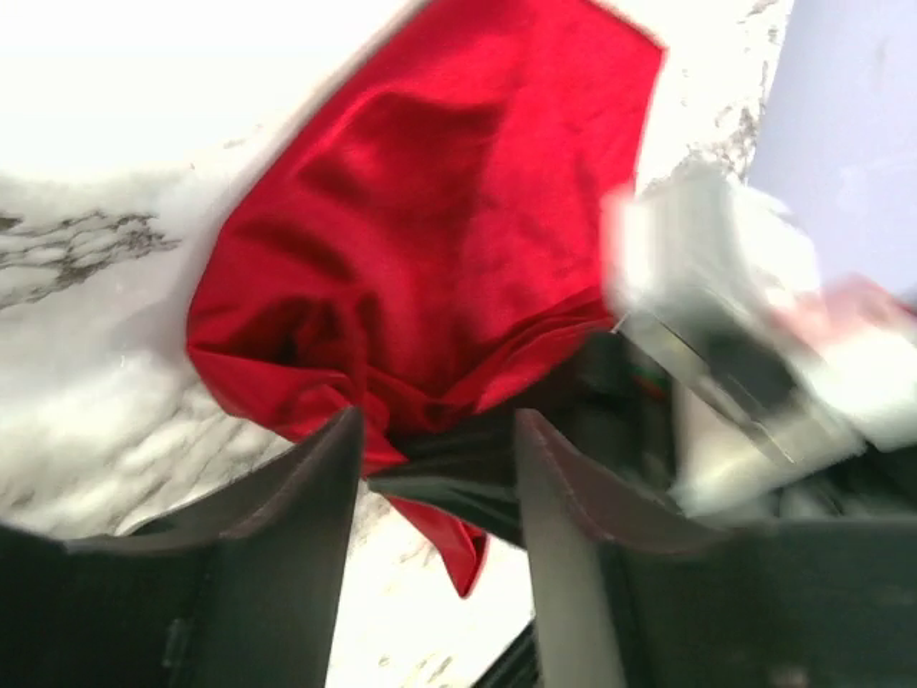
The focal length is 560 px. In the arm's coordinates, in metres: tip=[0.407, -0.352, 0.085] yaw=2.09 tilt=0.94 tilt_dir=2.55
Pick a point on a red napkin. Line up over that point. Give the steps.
Red napkin: pixel (403, 273)
Where the gripper would land: (283, 344)
Error right in the picture ≈ 0.056 m
Error up in the picture ≈ 0.008 m
Picture right, in the arm's axes = (cos(yaw), sin(yaw)) = (cos(2.09), sin(2.09)) = (-0.496, 0.868)
Picture up, in the arm's axes = (-sin(yaw), cos(yaw)) = (-0.868, -0.496)
Move = error right * picture right + error up * picture up = 0.056 * (-0.496, 0.868) + 0.008 * (-0.868, -0.496) = (-0.035, 0.045) m
Target = tip + move = (0.407, -0.352) + (-0.035, 0.045) = (0.372, -0.307) m
Distance to move = sqrt((-0.035)^2 + 0.045^2) = 0.057 m
Lined up already (within 0.02 m)? 0.057 >= 0.02, so no
